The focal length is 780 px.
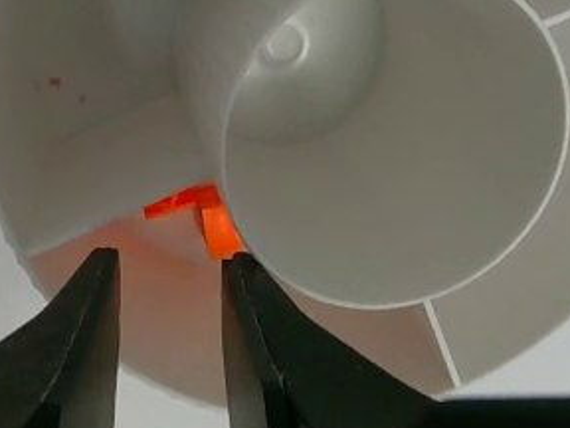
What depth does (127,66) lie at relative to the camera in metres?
0.23

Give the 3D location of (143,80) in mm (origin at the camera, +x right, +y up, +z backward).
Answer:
(-43, 40, -229)

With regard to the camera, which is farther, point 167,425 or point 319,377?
point 167,425

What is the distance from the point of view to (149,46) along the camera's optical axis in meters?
0.23

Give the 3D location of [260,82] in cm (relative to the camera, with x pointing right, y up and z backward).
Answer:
(-0.8, 4.1, -24.1)

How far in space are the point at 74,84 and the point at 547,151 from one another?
0.437 feet

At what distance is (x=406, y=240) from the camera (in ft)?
0.56

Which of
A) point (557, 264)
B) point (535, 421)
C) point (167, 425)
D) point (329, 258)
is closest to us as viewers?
point (535, 421)

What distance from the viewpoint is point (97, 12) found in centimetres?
21.8

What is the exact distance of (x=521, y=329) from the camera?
0.619ft

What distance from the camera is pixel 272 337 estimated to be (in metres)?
0.10

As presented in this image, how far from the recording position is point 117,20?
22.1cm

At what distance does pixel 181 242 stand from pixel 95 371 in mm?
145

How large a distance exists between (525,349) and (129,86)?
0.13 m

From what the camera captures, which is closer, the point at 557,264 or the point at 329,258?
the point at 329,258

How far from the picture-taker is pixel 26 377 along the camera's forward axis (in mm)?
84
